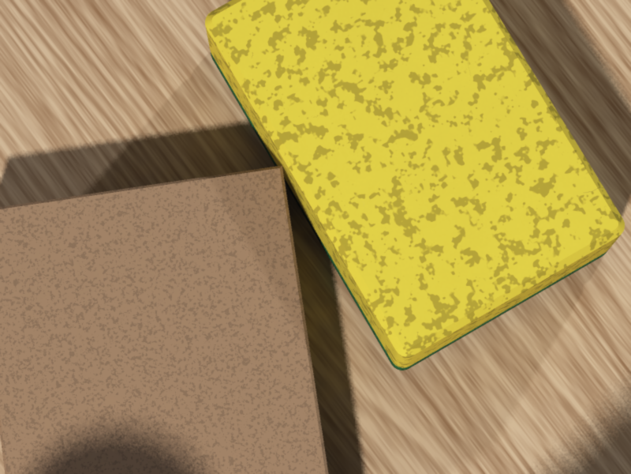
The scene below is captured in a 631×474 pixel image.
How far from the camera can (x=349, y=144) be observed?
58.0cm

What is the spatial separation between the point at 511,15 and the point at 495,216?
0.077 metres

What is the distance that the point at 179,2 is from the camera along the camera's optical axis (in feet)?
2.050

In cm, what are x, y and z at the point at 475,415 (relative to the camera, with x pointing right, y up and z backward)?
(4.6, -5.1, -60.4)

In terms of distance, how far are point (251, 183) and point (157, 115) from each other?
45mm

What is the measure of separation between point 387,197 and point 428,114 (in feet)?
0.085

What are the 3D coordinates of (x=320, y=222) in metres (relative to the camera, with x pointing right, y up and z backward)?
(0.001, 0.004, -0.578)

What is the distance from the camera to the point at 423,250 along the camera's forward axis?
575 millimetres

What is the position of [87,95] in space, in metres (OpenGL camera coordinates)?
(-0.067, 0.041, -0.620)

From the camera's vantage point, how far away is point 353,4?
1.925 feet

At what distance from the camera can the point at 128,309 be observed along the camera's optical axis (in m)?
0.584

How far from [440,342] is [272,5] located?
0.104 metres

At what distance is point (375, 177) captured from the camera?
578 mm

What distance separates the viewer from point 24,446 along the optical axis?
0.578 metres

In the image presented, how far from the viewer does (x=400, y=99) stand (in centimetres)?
58.2

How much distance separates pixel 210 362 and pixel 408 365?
0.056 metres

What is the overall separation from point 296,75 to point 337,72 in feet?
0.038

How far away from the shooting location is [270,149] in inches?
23.72
